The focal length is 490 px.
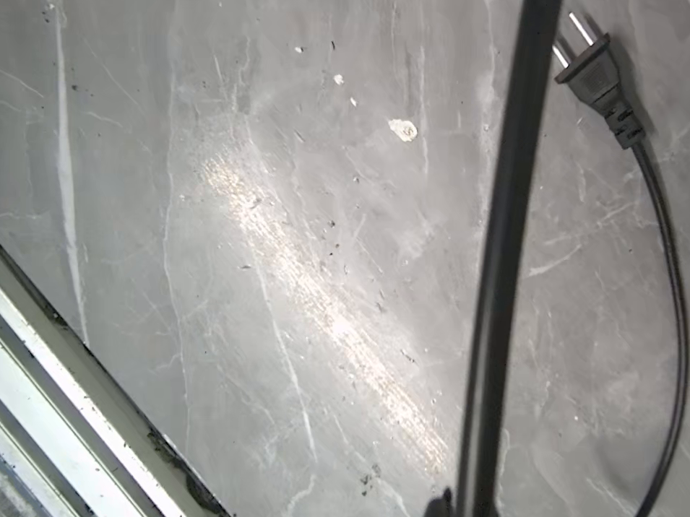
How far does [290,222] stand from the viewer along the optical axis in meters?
0.243

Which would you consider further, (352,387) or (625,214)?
(352,387)

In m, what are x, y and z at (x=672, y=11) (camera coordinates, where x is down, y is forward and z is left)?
(-0.099, 0.183, -0.139)

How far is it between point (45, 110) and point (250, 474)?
0.640 ft

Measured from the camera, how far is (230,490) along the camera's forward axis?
275 mm

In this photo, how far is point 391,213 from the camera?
0.752 feet

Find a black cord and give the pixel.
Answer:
[519,128]

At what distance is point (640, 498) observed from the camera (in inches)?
8.53

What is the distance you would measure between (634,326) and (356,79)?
0.550 ft

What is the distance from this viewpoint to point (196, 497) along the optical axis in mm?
282

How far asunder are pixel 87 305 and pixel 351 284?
137 millimetres

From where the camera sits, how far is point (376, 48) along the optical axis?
22.0 centimetres

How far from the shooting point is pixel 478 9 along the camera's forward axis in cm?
20.5

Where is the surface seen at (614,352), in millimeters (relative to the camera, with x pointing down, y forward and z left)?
(42, 210, -127)

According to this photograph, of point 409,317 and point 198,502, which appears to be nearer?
point 409,317

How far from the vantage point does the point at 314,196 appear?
0.238m

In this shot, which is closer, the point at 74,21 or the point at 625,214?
the point at 625,214

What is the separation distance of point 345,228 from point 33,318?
0.556 ft
